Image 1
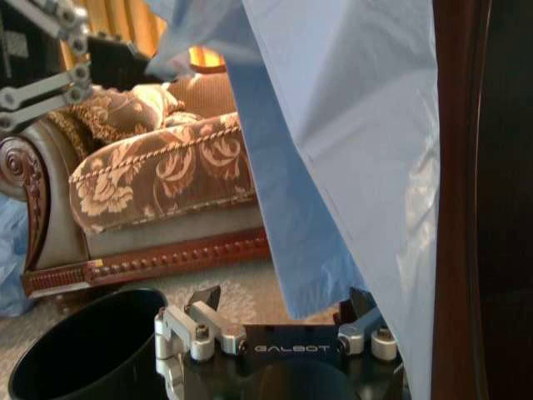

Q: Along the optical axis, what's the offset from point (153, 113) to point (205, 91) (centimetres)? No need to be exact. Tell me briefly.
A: It's 53 cm deeper.
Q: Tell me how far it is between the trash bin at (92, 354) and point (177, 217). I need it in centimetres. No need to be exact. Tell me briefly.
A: That's roughly 50 cm.
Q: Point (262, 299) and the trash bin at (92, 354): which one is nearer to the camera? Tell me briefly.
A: The trash bin at (92, 354), I think.
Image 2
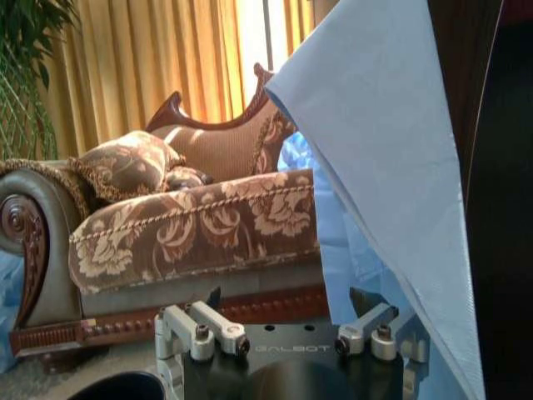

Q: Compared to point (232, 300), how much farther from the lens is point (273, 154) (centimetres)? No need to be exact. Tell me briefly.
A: Roughly 49 cm.
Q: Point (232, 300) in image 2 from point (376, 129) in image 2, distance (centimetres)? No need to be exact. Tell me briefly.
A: 92 cm or so.
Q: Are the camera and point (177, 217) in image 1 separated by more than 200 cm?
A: nope
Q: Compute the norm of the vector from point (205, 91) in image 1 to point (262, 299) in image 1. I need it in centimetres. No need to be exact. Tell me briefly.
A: Roughly 117 cm in a straight line.
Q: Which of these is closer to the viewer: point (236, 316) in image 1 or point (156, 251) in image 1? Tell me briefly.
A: Pretty sure it's point (236, 316) in image 1.
